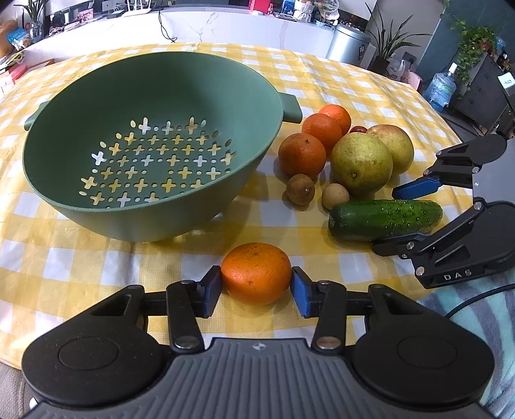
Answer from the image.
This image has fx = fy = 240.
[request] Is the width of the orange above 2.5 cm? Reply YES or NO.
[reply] YES
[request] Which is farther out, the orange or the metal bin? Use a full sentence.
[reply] Between the orange and the metal bin, the one lying at greater depth is the metal bin.
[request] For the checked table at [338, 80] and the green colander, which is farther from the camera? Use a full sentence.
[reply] Comparing the green colander and the checked table, the more distant object is the checked table.
